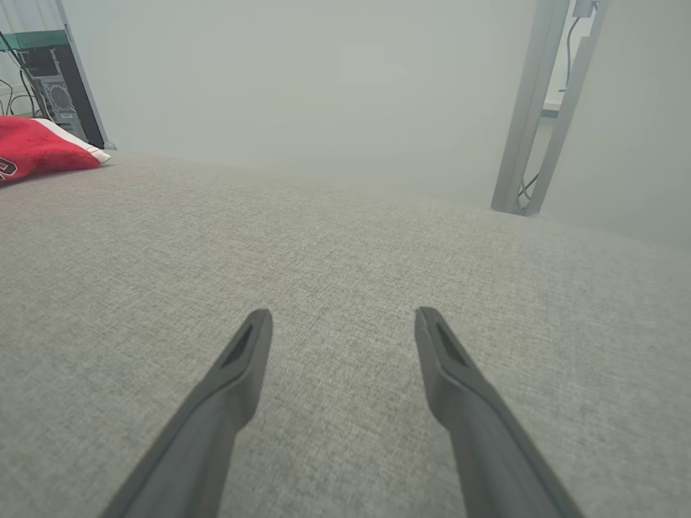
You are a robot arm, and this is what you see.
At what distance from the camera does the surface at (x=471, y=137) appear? 53.2 centimeters
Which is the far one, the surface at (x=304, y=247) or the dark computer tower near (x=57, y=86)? The dark computer tower near (x=57, y=86)
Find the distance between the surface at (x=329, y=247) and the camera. 18.7 centimeters
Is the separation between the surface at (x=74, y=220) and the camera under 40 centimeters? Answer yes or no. Yes
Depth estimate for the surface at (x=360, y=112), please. 59.3 centimeters
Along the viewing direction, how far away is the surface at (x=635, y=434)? 9.1 centimeters
